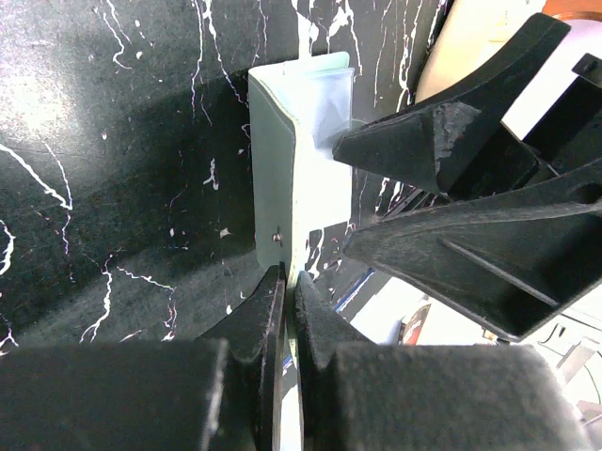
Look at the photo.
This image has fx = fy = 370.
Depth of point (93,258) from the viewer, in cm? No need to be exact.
That's 14 cm.
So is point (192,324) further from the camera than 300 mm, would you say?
No.
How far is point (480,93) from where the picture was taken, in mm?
About 184 mm.
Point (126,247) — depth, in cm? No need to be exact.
Maybe 15 cm.
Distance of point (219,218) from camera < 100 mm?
No.
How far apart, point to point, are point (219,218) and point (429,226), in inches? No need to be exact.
Roughly 4 in.
